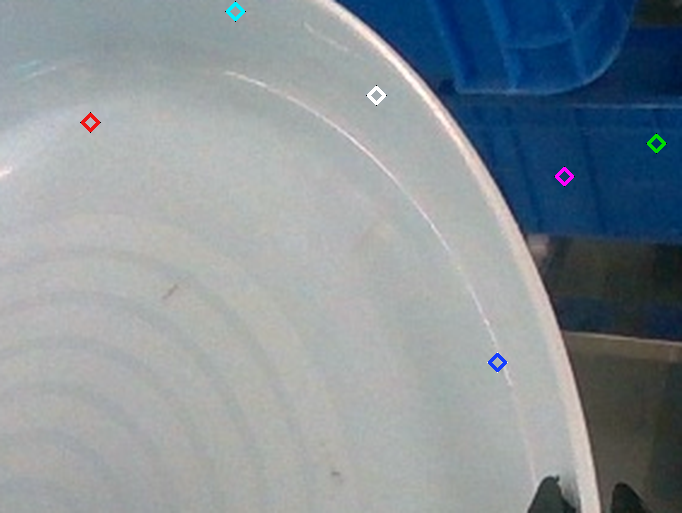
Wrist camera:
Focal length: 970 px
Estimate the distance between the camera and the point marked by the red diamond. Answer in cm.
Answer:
Approx. 15.4 cm
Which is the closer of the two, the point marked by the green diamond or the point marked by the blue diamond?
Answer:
The point marked by the blue diamond
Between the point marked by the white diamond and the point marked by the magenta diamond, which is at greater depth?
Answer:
The point marked by the magenta diamond
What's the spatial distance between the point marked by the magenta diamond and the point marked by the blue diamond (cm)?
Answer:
Approx. 80.4 cm
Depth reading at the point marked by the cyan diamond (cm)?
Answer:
Approx. 12.6 cm
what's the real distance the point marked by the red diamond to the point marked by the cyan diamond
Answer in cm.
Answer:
Approx. 3.9 cm
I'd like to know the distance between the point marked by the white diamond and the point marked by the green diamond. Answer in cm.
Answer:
Approx. 74.3 cm
